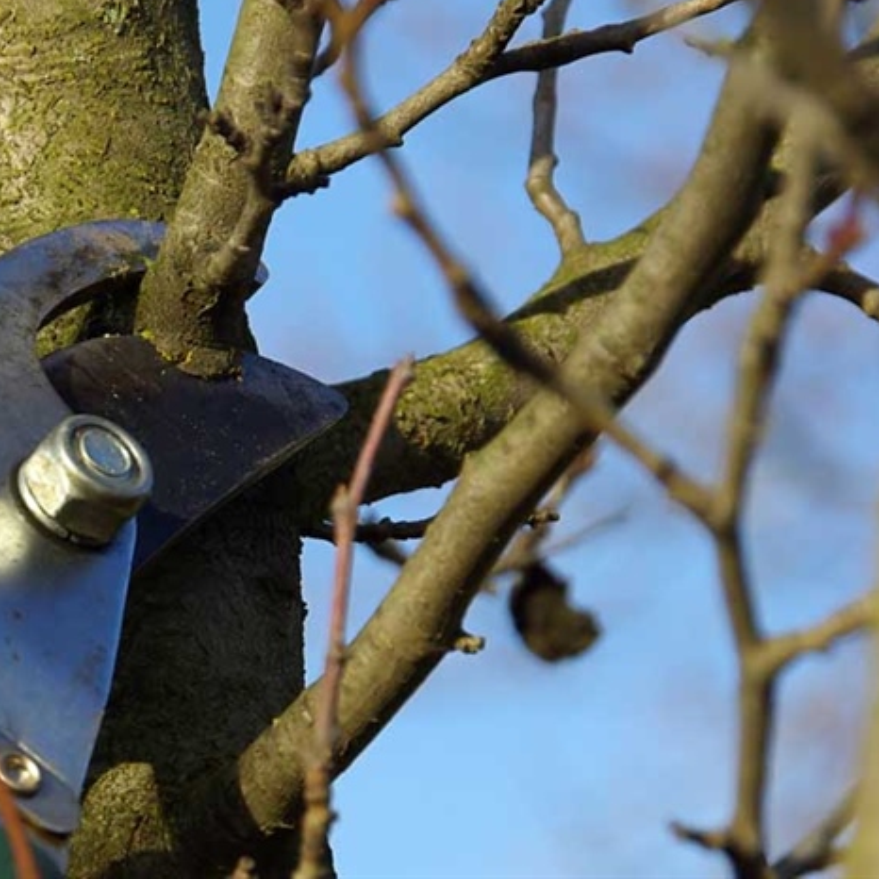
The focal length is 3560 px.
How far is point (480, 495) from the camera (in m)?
0.587
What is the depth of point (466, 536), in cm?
59.3
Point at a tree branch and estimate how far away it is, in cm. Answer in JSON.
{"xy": [508, 478], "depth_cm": 58.0}
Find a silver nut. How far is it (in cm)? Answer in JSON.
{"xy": [85, 480], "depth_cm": 65.4}
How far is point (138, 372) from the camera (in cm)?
71.1
